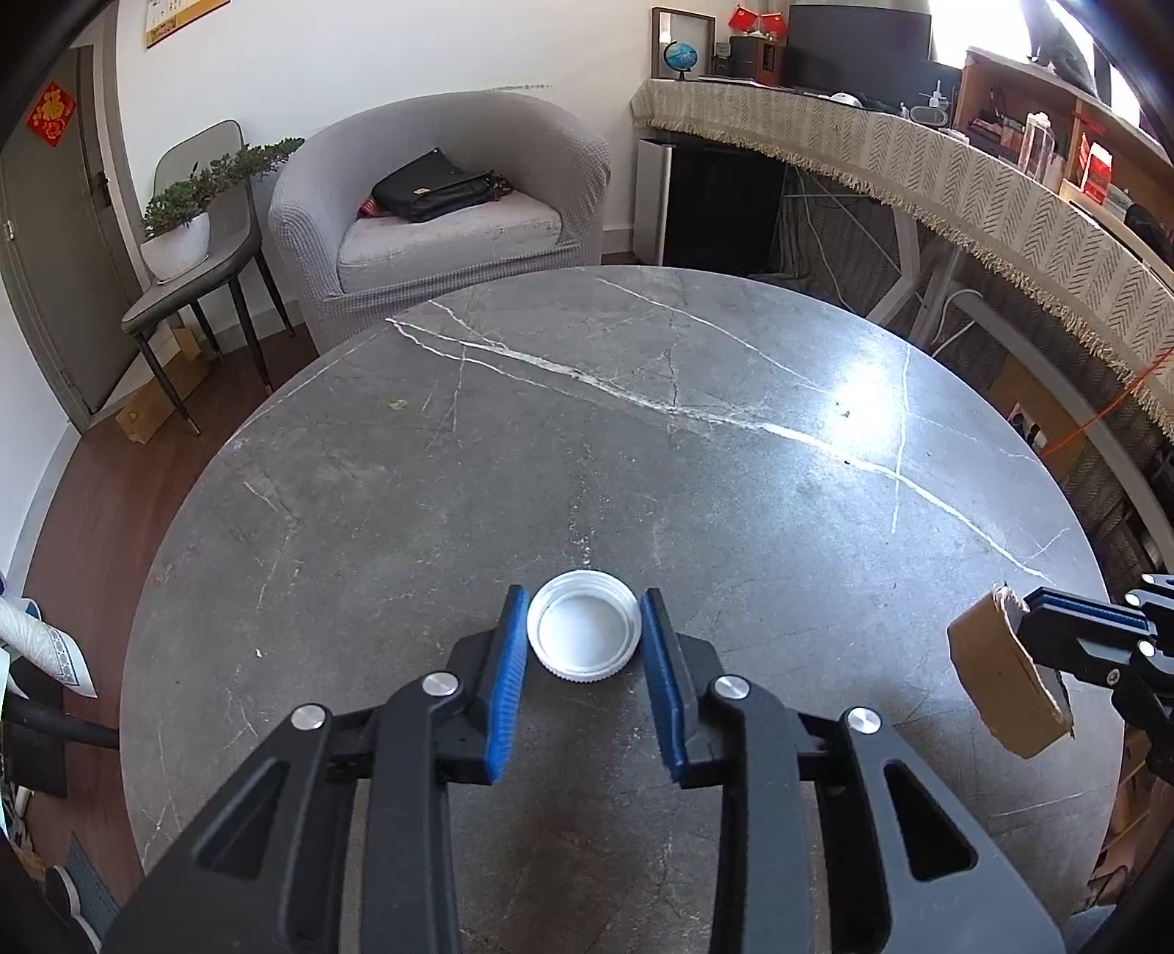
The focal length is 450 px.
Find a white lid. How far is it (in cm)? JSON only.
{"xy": [585, 617], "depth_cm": 12.2}
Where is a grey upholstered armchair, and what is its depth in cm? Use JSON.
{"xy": [356, 273], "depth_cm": 74.3}
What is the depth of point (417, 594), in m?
0.13
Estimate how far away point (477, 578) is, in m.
0.14
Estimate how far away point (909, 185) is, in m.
0.50
